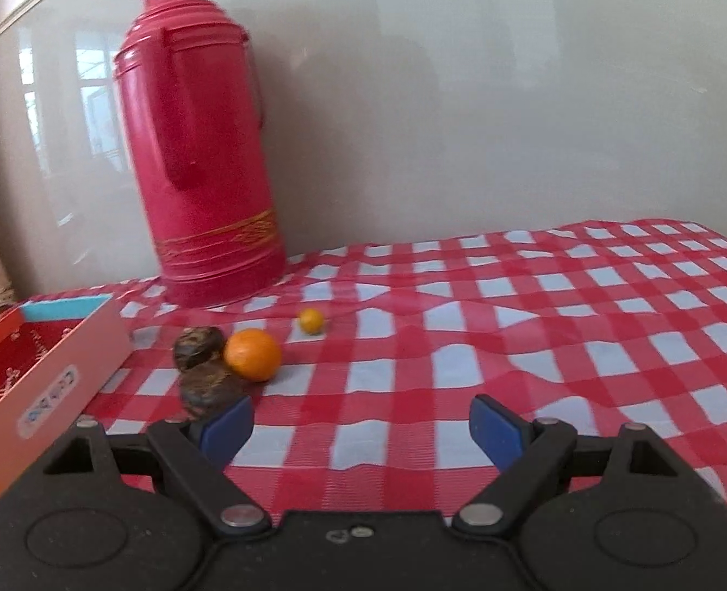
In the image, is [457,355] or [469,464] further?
[457,355]

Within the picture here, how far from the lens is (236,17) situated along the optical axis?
40.9 centimetres

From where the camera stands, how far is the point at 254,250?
1.331ft

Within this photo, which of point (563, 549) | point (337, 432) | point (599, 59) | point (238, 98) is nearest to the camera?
point (563, 549)

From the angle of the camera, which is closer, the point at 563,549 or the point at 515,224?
the point at 563,549

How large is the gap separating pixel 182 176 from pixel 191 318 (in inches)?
5.39

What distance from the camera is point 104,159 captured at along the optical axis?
0.497 metres

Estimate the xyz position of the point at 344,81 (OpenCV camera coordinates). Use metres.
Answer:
(-0.023, -0.259, 0.440)

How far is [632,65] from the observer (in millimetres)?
381

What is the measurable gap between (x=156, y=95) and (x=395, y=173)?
294 mm

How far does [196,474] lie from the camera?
6.6 centimetres

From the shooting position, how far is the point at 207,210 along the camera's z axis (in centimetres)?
36.5

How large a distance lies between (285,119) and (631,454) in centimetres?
49.4

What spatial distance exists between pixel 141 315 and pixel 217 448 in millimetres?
358

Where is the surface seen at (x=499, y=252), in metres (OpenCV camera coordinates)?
(0.146, -0.047, 0.417)

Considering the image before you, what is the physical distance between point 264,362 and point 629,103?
0.532 meters

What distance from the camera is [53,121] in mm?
472

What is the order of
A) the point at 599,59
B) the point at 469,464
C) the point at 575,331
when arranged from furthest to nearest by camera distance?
the point at 599,59 → the point at 575,331 → the point at 469,464

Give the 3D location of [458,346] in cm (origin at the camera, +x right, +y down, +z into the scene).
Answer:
(6.4, 3.4, 26.7)

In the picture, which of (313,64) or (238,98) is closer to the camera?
(238,98)

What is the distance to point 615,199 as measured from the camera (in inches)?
18.10

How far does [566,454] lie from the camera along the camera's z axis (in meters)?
0.075

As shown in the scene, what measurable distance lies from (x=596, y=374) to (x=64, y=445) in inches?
10.32
